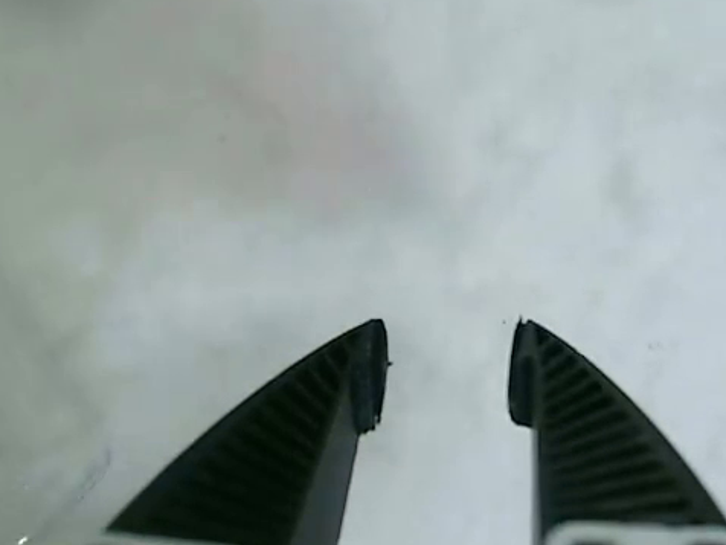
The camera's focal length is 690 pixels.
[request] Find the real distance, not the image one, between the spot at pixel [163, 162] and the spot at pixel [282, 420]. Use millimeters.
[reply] Roughly 76 mm
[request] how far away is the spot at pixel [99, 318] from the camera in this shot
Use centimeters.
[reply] Roughly 17.4 cm
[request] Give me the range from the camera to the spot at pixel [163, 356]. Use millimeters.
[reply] Roughly 176 mm
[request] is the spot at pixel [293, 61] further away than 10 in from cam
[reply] Nope
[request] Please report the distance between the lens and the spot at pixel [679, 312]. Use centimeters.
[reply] Roughly 15.7 cm
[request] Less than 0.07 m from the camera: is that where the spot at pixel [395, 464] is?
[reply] Nope
